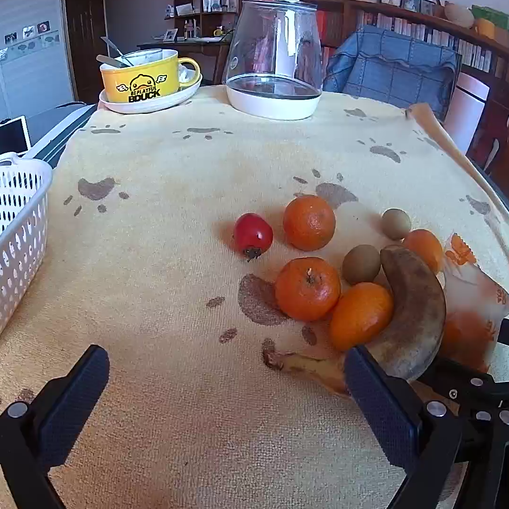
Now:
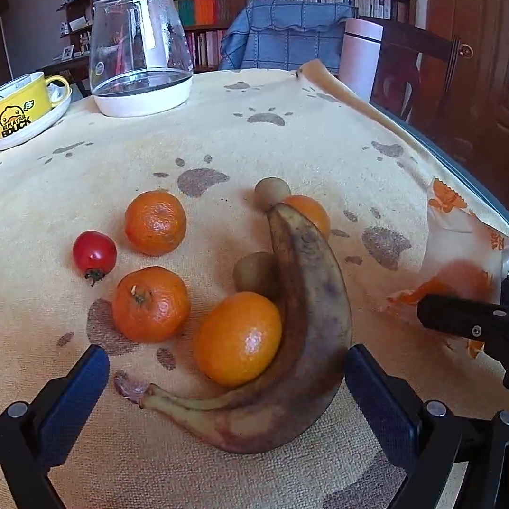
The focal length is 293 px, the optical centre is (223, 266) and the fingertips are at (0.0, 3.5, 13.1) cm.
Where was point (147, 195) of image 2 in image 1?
[310, 198]
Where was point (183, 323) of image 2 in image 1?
[332, 308]
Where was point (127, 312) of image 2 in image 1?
[297, 289]
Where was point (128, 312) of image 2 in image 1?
[298, 290]
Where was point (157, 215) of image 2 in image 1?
[319, 217]
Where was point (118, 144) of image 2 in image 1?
[257, 141]
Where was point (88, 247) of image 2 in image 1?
[251, 227]
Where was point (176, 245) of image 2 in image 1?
[323, 246]
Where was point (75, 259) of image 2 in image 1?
[236, 234]
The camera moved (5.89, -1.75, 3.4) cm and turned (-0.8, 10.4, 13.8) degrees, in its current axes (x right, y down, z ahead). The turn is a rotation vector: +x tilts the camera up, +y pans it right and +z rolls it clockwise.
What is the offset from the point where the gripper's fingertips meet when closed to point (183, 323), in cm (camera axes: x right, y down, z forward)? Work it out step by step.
Match in image 1: (332, 308)
Lens distortion: too large to triangulate
Depth ~ 14.1 cm
Right of the camera = (x - centre x) * depth / focal length = (183 - 223) * 14.1 / 293 = -1.9 cm
Down from the camera = (y - centre y) * depth / focal length = (323 - 266) * 14.1 / 293 = 2.7 cm
Offset = (right, down, depth) - fingertips = (-1.9, 2.7, 14.1) - (0.0, 3.5, 13.1) = (-1.9, -0.8, 1.0) cm
Would the fingertips close on that exact spot? maybe
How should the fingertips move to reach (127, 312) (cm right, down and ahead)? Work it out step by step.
Match in image 1: (297, 289)
Lens distortion: small
Corrected for the turn = (297, 289) rotated by (0.8, -10.4, -13.8) degrees = (246, 273)
Parallax in x = 246 - 127 = 119 px
Pixels from centre = 246 - 223 = 23 px
Depth = (focal length * move right - pixels from centre * move ahead) / parallax = (293 * 5.89 - 23 * 3.4) / 119 = (1725.77 - 78.2) / 119 = 1647.57 / 119 = 13.8 cm
Right of the camera ~ -4.8 cm
Down from the camera ~ 2.3 cm
Offset = (right, down, depth) - fingertips = (-4.8, 2.3, 13.8) - (0.0, 3.5, 13.1) = (-4.8, -1.2, 0.7) cm
Would the fingertips close on that exact spot? maybe
